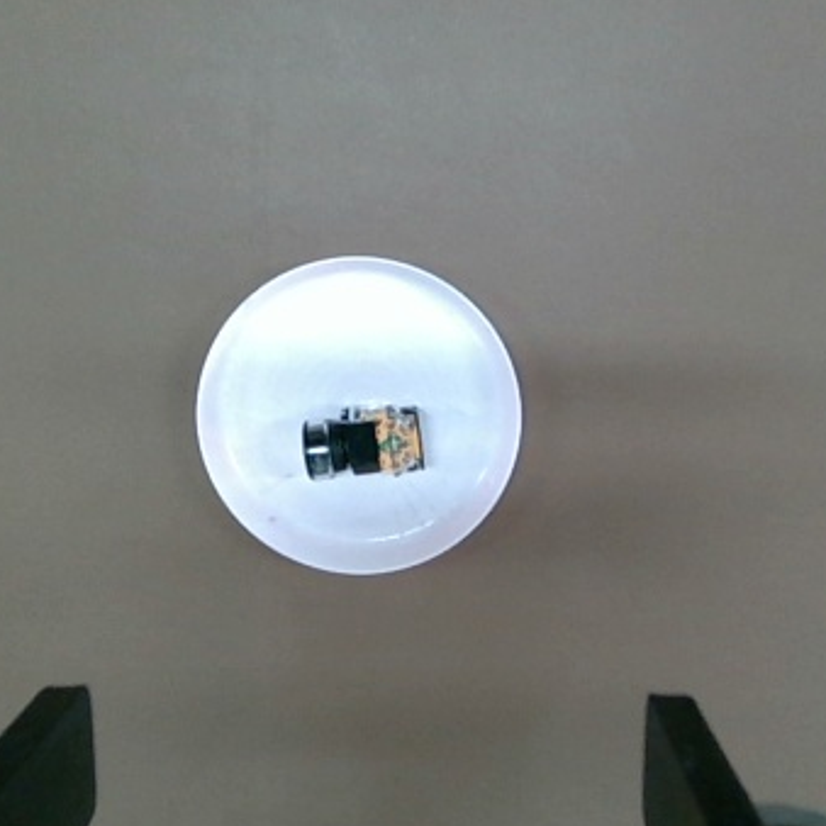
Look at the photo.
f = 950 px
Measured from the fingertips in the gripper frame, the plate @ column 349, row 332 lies 0.038 metres left, 0.039 metres up and 0.391 metres forward.
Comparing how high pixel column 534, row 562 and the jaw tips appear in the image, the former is higher.
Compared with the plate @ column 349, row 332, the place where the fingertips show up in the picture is lower.
